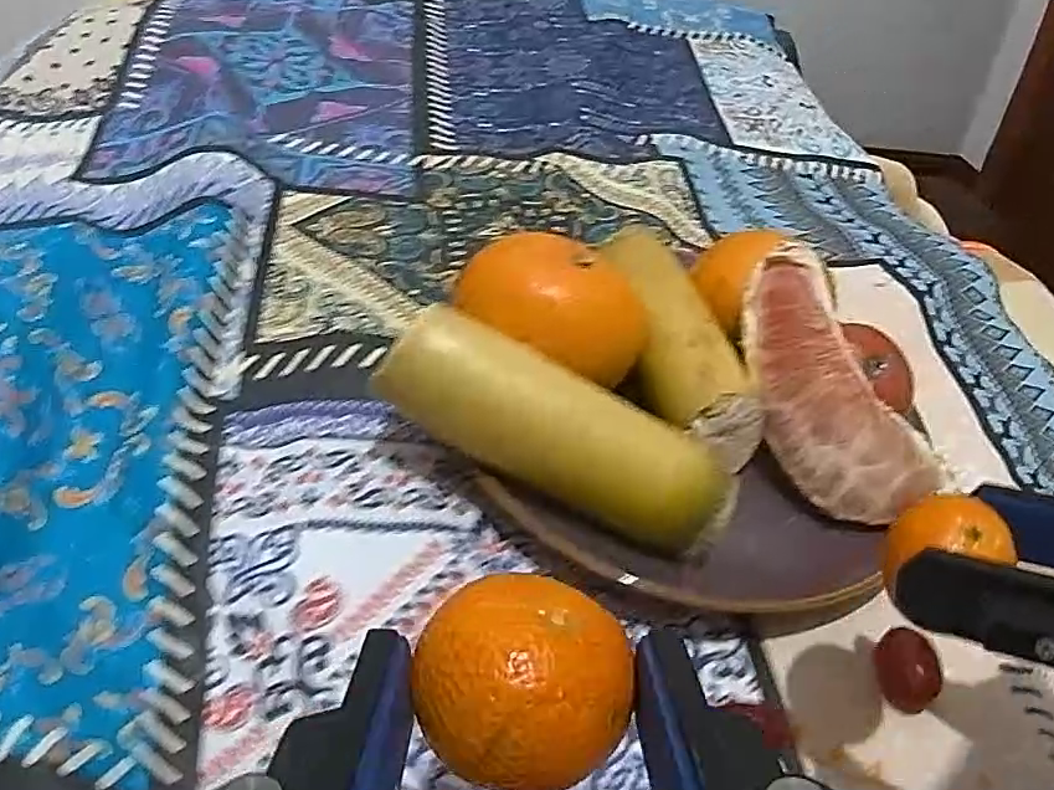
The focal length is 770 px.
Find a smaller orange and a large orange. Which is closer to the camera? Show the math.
Smaller orange: at (944, 522), depth ≈ 14.9 cm
Large orange: at (523, 685), depth ≈ 10.6 cm
Compare the depths: 10.6 < 14.9
Closer: large orange
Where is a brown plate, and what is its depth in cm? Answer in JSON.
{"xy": [777, 555], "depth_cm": 24.5}
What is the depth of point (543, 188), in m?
0.409
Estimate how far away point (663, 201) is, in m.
0.412
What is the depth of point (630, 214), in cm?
40.1
